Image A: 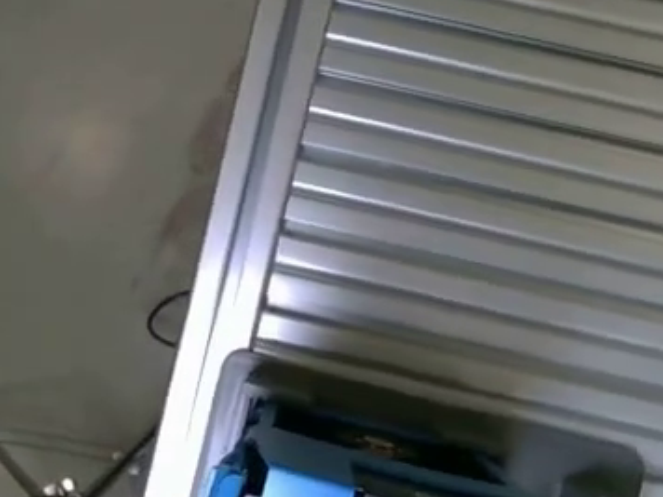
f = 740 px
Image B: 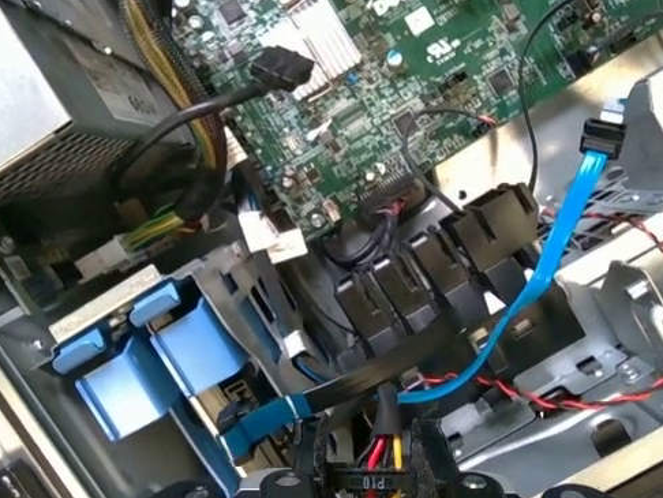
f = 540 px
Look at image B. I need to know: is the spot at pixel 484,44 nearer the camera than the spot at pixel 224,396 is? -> No
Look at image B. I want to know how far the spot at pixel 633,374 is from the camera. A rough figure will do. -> Approx. 22 cm
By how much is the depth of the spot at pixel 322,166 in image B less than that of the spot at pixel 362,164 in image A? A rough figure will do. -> 7 cm
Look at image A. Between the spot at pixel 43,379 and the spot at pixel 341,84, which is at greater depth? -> The spot at pixel 43,379
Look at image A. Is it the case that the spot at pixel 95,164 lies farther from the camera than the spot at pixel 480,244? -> Yes
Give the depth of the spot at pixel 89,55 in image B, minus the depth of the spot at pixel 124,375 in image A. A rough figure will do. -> -97 cm
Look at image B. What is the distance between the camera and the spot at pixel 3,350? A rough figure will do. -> Approx. 18 cm
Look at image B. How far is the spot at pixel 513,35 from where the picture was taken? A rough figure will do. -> Approx. 30 cm
